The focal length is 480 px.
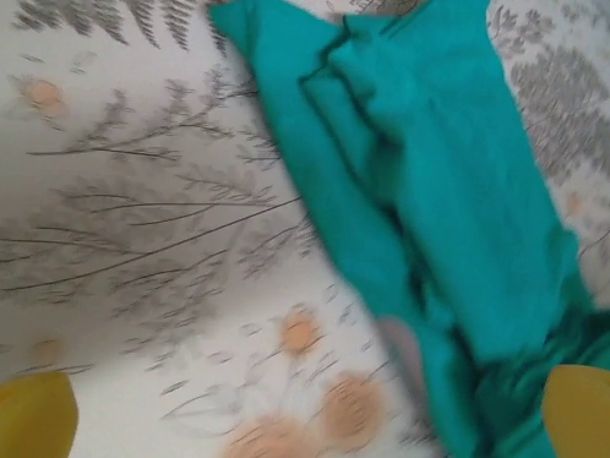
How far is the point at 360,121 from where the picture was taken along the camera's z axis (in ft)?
0.706

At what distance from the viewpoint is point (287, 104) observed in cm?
20.9

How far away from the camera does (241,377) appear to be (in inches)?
6.99

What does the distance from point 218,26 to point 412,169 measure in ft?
0.357

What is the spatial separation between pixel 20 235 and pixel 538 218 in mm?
235

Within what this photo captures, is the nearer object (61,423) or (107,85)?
(61,423)

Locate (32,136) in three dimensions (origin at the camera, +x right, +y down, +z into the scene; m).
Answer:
(-0.098, -0.033, 0.168)

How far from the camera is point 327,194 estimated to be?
0.677 ft

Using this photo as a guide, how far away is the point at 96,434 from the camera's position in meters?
0.152

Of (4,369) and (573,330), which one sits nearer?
(4,369)

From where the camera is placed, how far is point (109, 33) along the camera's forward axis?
0.192 meters

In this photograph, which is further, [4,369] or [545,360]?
[545,360]

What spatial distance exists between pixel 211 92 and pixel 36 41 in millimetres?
69

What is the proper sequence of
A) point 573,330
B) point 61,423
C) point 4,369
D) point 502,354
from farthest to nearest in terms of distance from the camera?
1. point 573,330
2. point 502,354
3. point 4,369
4. point 61,423

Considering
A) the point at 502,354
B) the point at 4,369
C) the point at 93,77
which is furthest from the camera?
the point at 502,354

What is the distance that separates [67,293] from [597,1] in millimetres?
453

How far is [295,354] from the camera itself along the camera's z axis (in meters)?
0.190

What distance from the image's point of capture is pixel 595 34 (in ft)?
1.234

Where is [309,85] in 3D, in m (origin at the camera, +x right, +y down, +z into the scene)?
(0.002, -0.064, 0.211)

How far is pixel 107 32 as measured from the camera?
19.2 centimetres

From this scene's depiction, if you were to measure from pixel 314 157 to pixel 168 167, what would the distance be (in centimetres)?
6.2

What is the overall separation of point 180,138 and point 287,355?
0.318 feet

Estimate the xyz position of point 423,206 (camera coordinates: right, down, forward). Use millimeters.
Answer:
(50, -10, 201)
